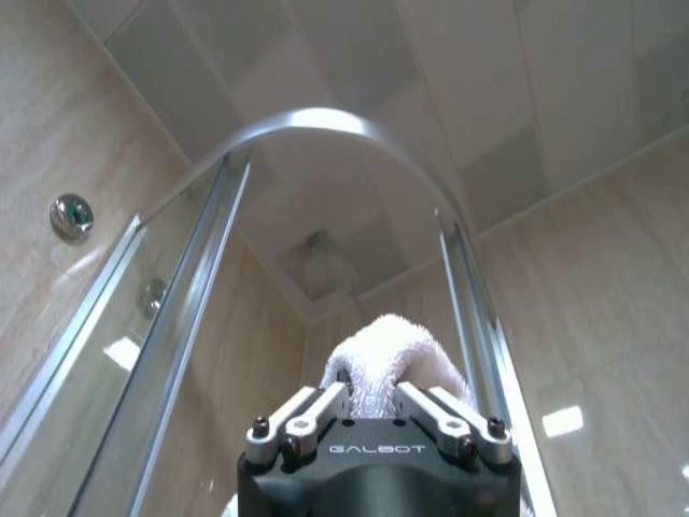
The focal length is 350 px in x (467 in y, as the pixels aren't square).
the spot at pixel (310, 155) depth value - 1.3 meters
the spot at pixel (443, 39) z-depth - 1.1 meters
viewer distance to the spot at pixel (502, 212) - 1.5 meters
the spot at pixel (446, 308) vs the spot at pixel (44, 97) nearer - the spot at pixel (44, 97)
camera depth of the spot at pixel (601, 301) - 1.1 meters
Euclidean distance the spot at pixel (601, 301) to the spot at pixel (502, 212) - 0.5 meters
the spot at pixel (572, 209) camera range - 1.4 meters
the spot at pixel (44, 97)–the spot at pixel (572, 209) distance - 1.7 meters
